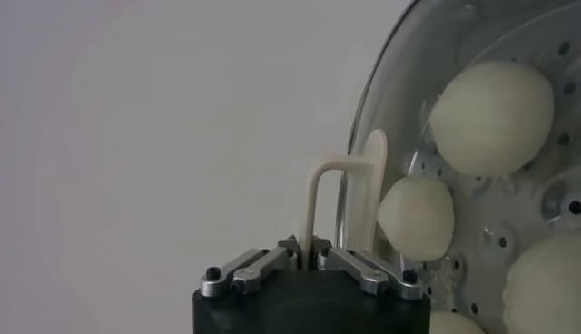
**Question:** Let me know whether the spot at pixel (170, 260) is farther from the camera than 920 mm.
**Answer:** No.

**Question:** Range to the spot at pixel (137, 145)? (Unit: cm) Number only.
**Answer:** 45.6

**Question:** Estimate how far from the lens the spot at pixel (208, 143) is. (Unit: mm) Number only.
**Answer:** 463

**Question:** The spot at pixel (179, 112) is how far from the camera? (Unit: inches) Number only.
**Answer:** 17.6

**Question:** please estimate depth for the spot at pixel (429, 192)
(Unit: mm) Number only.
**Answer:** 258

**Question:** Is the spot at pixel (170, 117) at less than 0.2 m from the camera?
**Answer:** No.

